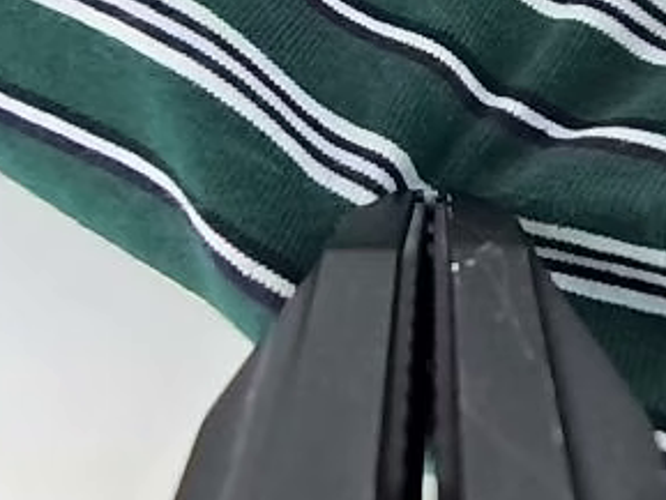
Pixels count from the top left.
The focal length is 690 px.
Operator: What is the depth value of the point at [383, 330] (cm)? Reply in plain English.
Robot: It's about 6.3 centimeters away.
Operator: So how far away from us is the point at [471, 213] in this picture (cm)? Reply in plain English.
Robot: About 7.5 centimeters.
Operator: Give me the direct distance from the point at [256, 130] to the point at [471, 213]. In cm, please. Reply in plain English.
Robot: It comes to 3.5 centimeters.
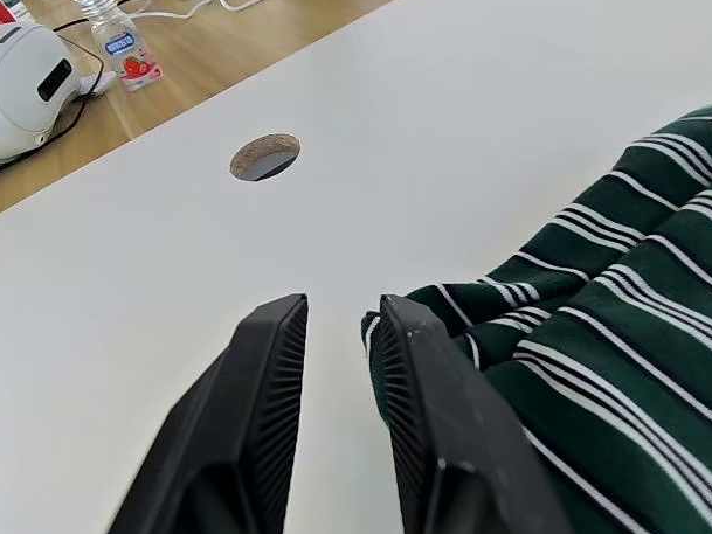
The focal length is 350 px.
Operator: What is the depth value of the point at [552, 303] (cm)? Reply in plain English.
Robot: It's about 13.3 centimeters away.
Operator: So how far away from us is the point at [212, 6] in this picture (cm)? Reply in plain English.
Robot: About 49.8 centimeters.
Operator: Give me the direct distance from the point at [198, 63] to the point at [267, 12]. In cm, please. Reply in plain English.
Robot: It comes to 11.8 centimeters.
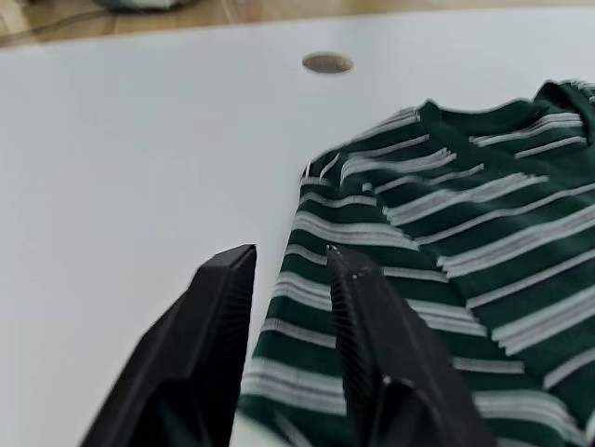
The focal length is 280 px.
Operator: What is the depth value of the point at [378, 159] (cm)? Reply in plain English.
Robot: It's about 18.3 centimeters away.
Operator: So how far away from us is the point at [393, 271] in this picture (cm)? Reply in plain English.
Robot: About 13.8 centimeters.
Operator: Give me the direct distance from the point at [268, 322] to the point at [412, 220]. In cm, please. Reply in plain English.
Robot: It comes to 9.5 centimeters.
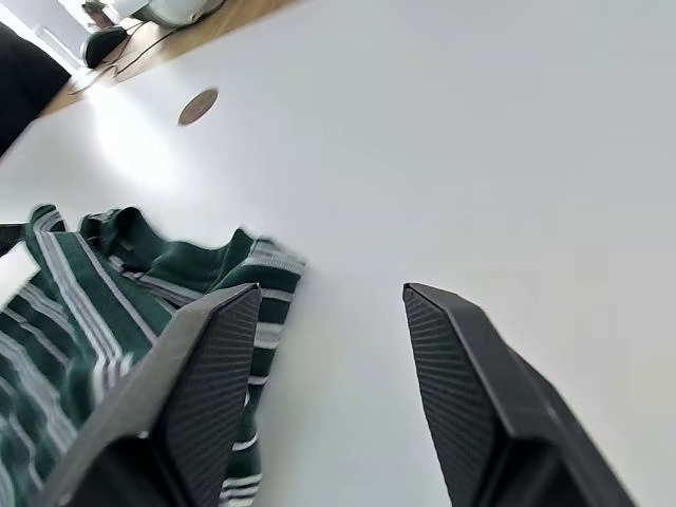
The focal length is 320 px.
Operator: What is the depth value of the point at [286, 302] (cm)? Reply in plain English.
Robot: It's about 16.2 centimeters away.
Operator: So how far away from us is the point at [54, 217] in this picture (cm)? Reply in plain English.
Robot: About 30.9 centimeters.
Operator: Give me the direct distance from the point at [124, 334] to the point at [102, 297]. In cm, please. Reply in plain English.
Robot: It comes to 4.0 centimeters.
